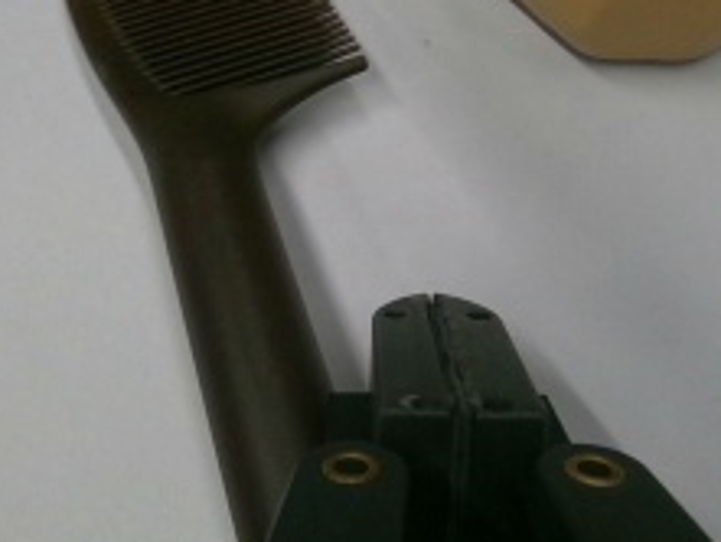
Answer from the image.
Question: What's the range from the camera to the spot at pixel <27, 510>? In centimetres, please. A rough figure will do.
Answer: 11 centimetres

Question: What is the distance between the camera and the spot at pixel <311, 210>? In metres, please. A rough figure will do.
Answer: 0.13 metres

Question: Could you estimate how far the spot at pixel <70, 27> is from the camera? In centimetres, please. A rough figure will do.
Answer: 16 centimetres

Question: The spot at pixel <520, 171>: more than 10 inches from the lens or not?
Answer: no

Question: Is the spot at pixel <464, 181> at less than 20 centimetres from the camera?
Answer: yes

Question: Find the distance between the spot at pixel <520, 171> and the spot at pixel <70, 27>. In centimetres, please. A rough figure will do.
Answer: 11 centimetres

